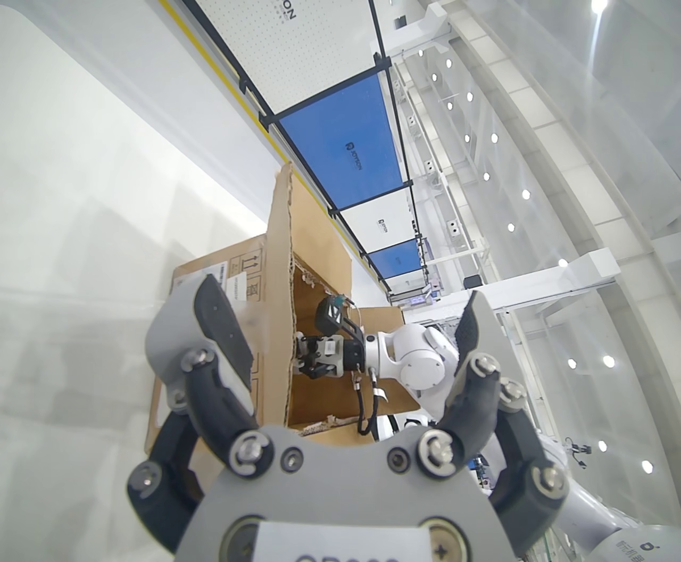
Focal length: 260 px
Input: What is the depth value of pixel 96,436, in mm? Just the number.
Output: 226
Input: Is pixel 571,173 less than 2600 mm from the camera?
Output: Nope.
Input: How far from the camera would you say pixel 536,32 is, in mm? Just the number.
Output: 4238
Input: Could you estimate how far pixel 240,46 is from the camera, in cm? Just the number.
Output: 171.1
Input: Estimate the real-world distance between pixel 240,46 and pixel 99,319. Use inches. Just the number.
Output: 90.6
